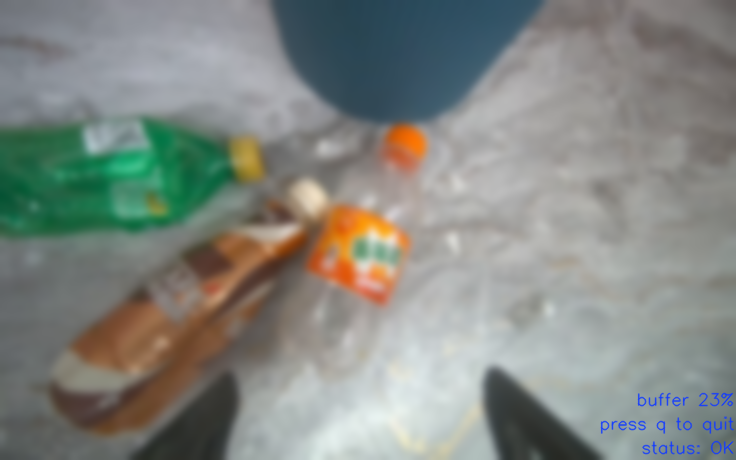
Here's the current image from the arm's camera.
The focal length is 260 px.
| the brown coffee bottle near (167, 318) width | 5.2 cm |
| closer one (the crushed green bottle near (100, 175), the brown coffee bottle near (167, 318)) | the brown coffee bottle |
